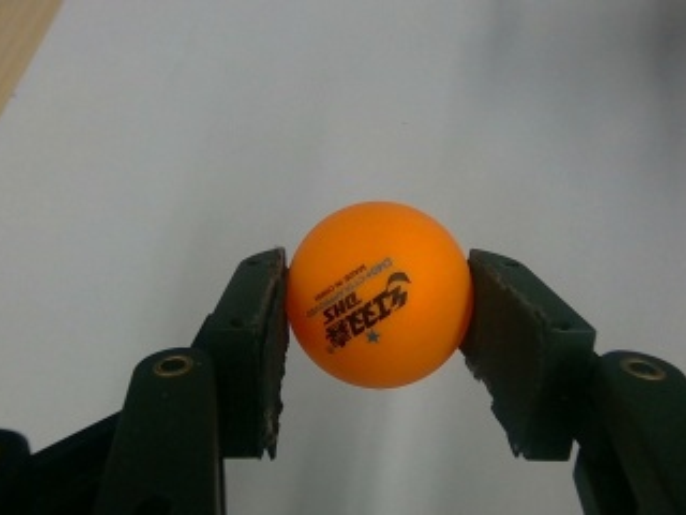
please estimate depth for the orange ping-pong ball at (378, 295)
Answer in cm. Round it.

approximately 8 cm

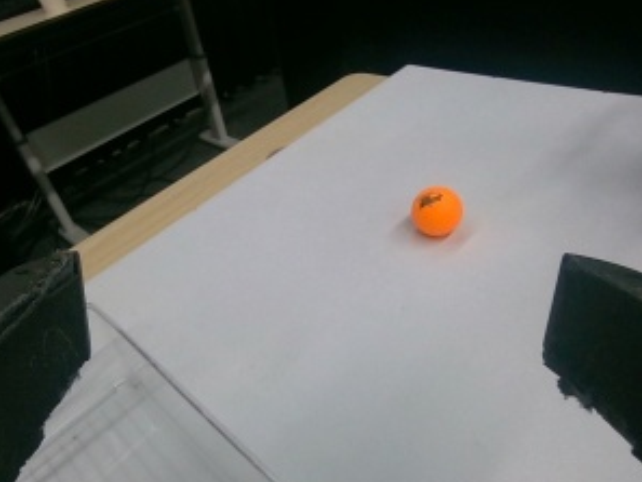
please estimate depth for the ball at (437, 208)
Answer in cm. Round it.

approximately 38 cm

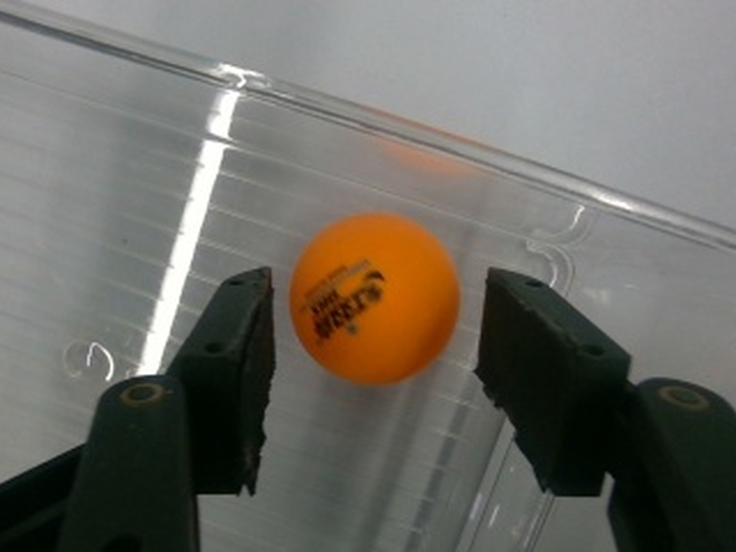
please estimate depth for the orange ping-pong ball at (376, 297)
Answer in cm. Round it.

approximately 9 cm

